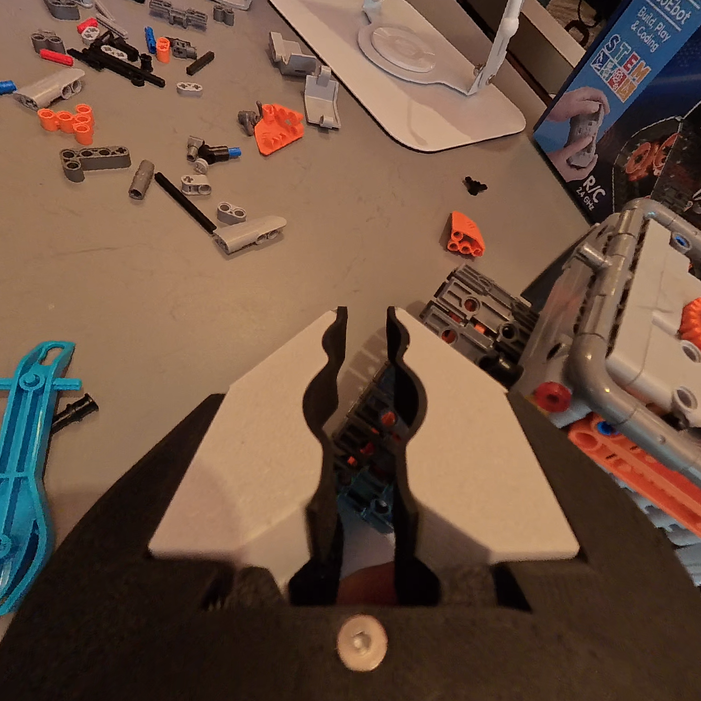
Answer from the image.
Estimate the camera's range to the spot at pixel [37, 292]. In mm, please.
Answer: Maybe 188 millimetres.
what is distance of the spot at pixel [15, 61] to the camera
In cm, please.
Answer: Estimated at 25.1 centimetres.
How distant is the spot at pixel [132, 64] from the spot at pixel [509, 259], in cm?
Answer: I'd say 28.0 centimetres.
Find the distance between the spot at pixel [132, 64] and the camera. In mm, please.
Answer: Its depth is about 280 millimetres.
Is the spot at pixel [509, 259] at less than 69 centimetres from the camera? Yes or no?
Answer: yes
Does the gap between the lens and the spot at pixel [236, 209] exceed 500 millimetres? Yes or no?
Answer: no
